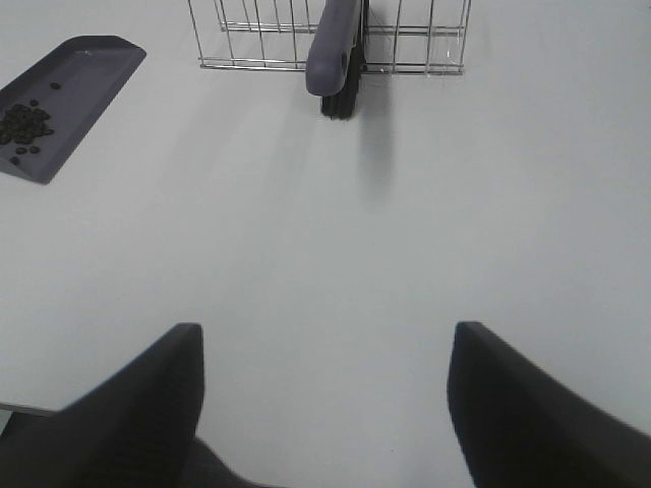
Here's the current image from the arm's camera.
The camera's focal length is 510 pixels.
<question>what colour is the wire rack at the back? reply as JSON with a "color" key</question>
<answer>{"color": "silver"}</answer>
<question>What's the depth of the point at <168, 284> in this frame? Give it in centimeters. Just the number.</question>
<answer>41.0</answer>
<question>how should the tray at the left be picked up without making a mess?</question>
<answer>Grip it by the rim and keep it level so the small dark pieces in it don't slide out.</answer>
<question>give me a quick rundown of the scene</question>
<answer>A mostly bare white table seen from above, with a dark dustpan-like tray holding small dark bean-like pieces at the left edge. A wire rack sits at the top, with a dark-handled brush in front of it. Two dark gripper fingers show at the bottom, with nothing between them.</answer>
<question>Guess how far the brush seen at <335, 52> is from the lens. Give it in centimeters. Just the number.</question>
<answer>36.6</answer>
